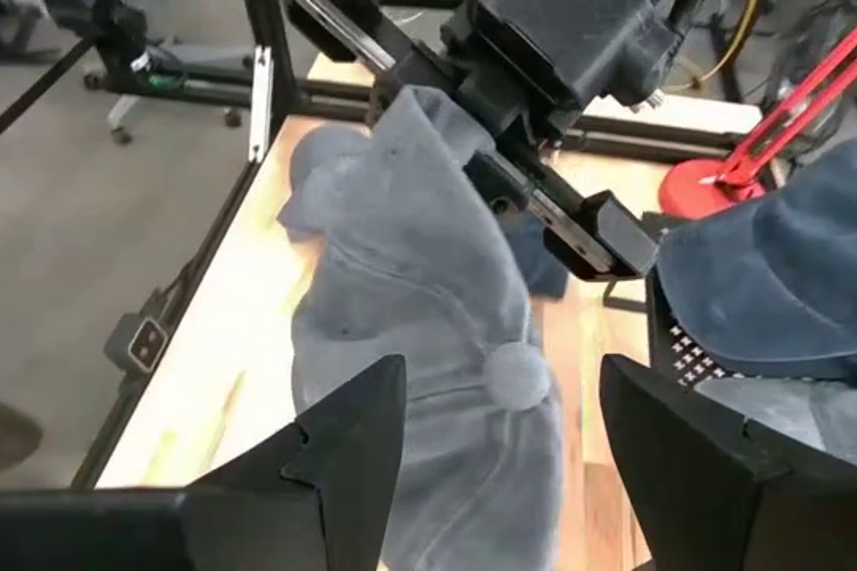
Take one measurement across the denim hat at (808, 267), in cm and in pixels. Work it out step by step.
Actual size ≈ 16.4 cm
Opposite edges: (808, 165), (808, 376)
Size in pixels = 376 − 165 = 211 px
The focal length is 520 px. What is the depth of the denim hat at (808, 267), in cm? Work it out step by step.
Distance from the camera = focal length × actual size / size in pixels = 520 × 16.4 / 211 = 40.4 cm
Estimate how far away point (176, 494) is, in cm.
3.6
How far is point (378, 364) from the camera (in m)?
0.100
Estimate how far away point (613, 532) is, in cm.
47.6
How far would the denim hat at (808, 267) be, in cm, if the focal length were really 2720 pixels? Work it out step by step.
Distance from the camera = focal length × actual size / size in pixels = 2720 × 16.4 / 211 = 211.4 cm
